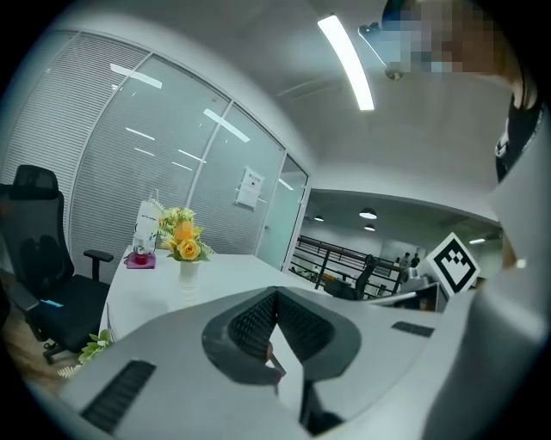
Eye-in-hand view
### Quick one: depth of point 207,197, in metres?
About 1.311 metres.

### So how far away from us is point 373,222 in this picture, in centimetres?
About 481.4 centimetres.

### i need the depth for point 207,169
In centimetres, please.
About 125.1 centimetres.

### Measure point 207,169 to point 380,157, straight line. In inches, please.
About 119.5 inches.

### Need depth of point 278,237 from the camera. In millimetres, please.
About 2568 millimetres.

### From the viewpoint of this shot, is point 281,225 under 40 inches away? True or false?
False.

